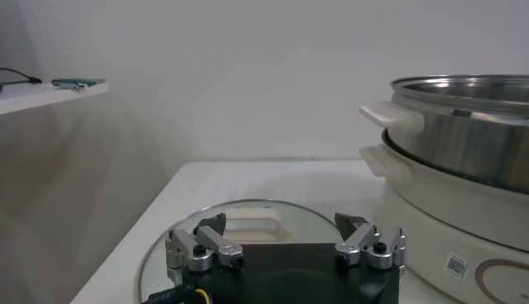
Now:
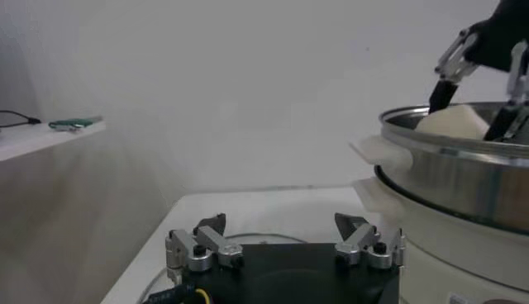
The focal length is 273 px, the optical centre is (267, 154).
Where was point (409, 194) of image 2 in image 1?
[417, 158]
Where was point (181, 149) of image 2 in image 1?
[184, 116]
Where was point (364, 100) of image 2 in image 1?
[372, 73]
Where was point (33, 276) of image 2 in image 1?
[36, 237]
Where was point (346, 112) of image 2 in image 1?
[353, 85]
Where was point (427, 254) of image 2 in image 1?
[430, 217]
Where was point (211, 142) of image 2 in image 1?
[214, 110]
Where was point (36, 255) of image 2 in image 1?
[39, 217]
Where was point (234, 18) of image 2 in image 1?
out of view
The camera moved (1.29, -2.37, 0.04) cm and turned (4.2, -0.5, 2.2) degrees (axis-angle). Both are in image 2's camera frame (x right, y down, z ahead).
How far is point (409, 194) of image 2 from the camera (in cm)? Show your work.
Same point in image 1: (417, 158)
Lens distortion: small
Corrected for the turn = (417, 158) rotated by (-4.2, 0.5, -2.2) degrees = (421, 172)
Parallax in y = 172 - 194 = -22 px
Pixels from centre = 172 - 154 = 18 px
Depth = (focal length · move down - pixels from centre · move ahead) / parallax = (273 · (-2.37) - 18 · 0.04) / (-22) = (-647.01 - 0.72) / (-22) = -647.73 / (-22) = 29.4 cm
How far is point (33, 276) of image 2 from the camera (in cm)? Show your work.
Same point in image 1: (36, 237)
Lens distortion: small
Corrected for the turn = (36, 237) rotated by (-4.2, 0.5, -2.2) degrees = (38, 268)
Parallax in y = 268 - 276 = -8 px, too small to triangulate
Depth ≈ 78.1 cm
